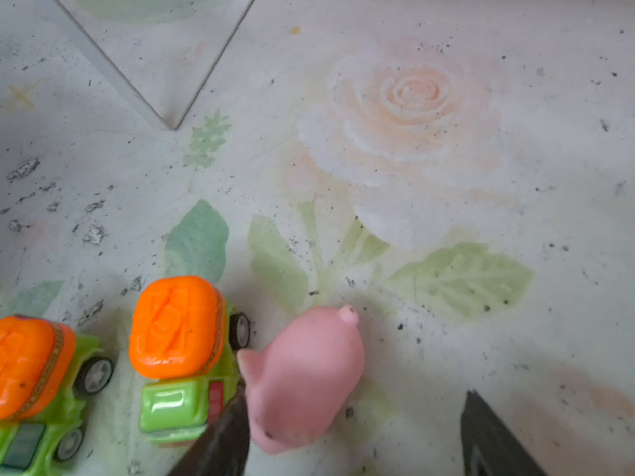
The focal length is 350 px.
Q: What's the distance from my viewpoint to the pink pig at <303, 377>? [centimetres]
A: It's roughly 11 cm from the lens.
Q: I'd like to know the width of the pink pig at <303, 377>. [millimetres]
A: Around 37 mm, I'd say.
